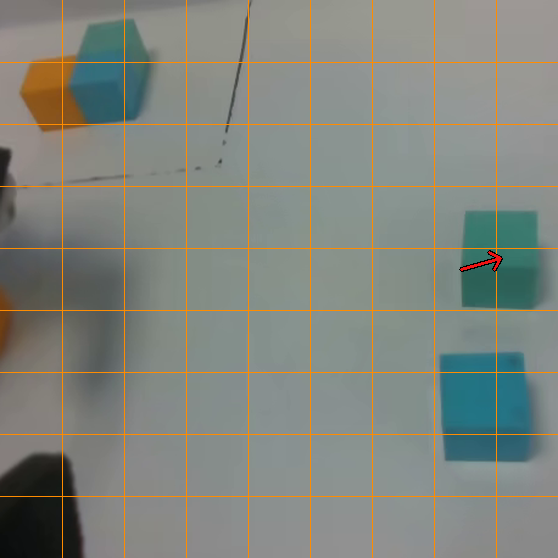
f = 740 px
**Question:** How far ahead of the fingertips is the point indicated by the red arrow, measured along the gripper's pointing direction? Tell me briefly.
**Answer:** 26.8cm forward.

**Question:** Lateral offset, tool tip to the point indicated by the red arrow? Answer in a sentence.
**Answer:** My estimate is 10.5cm right.

